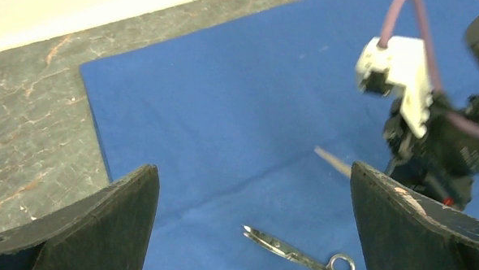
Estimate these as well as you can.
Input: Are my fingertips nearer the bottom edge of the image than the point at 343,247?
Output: No.
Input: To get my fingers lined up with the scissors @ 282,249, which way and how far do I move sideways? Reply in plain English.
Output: Laterally, the scissors @ 282,249 lies away from the gripper tips by 3.0 cm to the right.
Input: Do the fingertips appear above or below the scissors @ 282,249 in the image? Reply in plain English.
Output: The fingertips appear above the scissors @ 282,249 in the image.
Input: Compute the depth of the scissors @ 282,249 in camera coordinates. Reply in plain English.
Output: The scissors @ 282,249 appears at a camera distance of 40.9 cm.
